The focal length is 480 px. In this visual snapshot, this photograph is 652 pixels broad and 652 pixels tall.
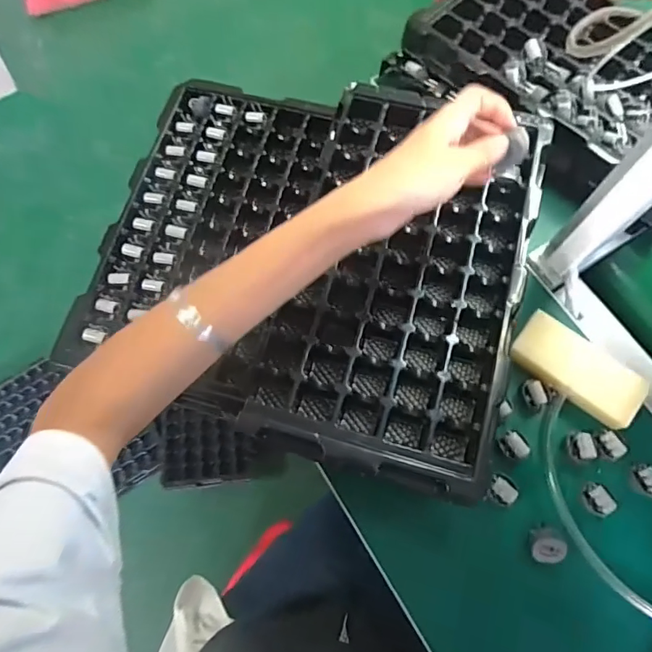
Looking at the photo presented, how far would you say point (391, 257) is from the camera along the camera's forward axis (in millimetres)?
428

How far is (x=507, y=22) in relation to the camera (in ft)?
1.81

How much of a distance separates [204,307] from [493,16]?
506mm

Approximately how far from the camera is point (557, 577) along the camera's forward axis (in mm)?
424

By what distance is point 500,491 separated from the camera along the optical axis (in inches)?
16.55

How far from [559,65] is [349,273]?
1.159 ft

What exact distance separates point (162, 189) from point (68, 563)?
15.93 inches

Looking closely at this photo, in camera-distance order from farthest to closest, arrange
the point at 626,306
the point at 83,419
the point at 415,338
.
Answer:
the point at 626,306
the point at 415,338
the point at 83,419

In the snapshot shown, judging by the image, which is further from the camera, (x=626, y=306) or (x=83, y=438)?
(x=626, y=306)

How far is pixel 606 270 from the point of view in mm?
574

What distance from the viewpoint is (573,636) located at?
413 millimetres

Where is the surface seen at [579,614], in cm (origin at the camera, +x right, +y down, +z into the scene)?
(22.1, 25.1, 41.7)

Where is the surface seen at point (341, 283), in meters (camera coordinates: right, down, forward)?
(0.014, -0.037, 0.419)

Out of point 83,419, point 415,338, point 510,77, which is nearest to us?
point 83,419

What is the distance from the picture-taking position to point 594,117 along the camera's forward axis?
49.4 cm

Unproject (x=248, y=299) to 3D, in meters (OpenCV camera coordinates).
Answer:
(-0.051, -0.018, 0.313)

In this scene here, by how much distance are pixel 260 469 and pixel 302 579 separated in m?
0.68

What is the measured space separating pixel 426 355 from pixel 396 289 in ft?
0.21

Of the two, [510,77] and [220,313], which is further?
[510,77]

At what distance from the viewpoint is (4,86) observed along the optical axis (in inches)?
65.56

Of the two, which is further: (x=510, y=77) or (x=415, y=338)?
(x=510, y=77)

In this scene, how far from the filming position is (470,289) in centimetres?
41.3

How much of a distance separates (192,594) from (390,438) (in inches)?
13.50
